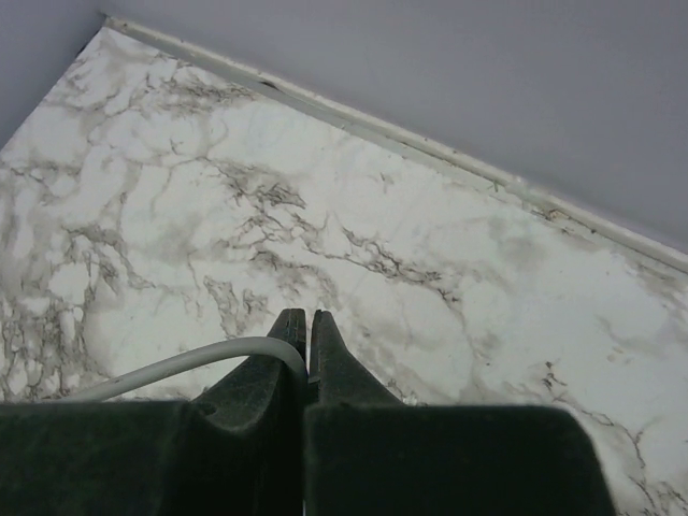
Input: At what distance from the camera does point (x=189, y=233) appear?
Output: It's 0.404 m away.
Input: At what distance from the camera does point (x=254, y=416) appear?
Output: It's 0.066 m away.
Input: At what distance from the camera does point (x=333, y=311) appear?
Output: It's 0.329 m away.
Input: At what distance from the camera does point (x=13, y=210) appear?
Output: It's 0.514 m away.
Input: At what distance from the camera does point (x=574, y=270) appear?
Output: It's 0.285 m away.
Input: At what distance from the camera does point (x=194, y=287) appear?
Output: It's 0.380 m away.
